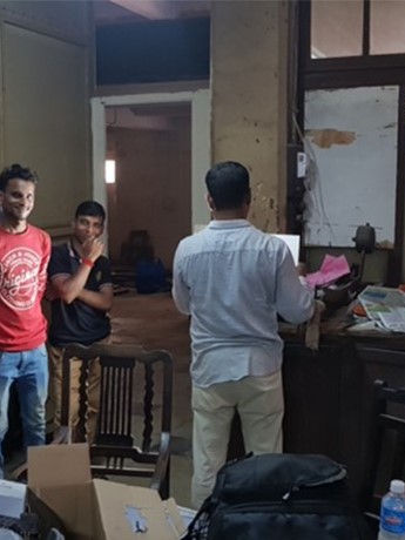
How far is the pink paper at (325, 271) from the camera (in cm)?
304.1
